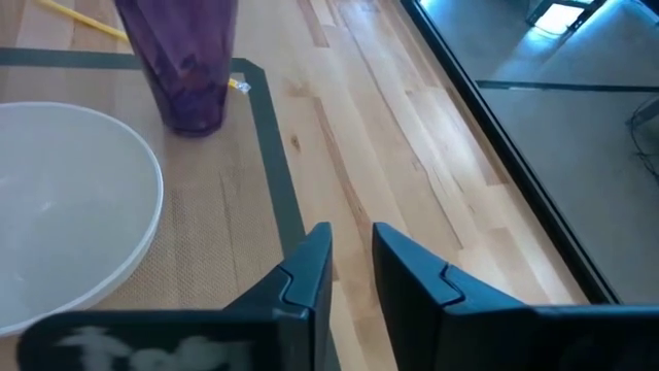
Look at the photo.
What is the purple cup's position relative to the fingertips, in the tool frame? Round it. Left 11 cm, up 7 cm and forward 15 cm
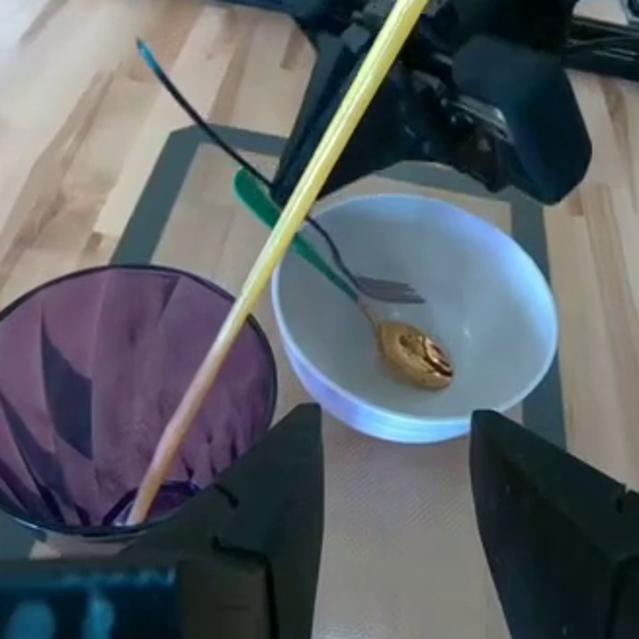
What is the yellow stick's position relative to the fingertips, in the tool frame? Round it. Left 3 cm, up 1 cm and forward 9 cm
